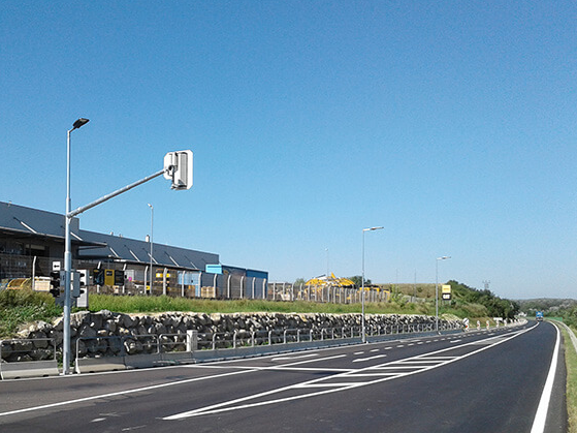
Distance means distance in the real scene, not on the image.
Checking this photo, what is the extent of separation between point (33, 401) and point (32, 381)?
14.9 ft

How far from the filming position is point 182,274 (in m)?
41.4

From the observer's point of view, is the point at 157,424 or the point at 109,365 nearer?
the point at 157,424

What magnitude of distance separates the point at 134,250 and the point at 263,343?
43.7 metres

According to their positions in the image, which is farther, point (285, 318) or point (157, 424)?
point (285, 318)

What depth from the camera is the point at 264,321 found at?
127ft

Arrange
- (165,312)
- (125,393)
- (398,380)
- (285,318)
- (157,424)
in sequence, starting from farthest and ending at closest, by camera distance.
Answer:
(285,318), (165,312), (398,380), (125,393), (157,424)

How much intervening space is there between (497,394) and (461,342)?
3179 cm

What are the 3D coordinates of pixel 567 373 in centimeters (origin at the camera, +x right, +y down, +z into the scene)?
(1128, 635, 2348)

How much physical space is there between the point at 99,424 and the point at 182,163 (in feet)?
32.7

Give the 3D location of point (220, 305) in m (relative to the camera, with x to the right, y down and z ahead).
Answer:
(-4.81, 6.27, 41.09)

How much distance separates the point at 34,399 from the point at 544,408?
1247 cm

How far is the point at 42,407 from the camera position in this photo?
13068 millimetres

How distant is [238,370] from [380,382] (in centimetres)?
638

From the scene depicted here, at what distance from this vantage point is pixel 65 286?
69.5 ft

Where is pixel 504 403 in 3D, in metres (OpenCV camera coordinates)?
(5.53, 4.79, 14.89)

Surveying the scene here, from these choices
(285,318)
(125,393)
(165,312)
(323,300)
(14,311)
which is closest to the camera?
(125,393)

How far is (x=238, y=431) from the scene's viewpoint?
10510mm

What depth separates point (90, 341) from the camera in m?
23.6

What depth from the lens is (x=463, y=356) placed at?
31424mm

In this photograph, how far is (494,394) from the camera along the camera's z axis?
54.6ft

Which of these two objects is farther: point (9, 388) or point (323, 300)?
point (323, 300)

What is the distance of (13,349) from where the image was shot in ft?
66.9
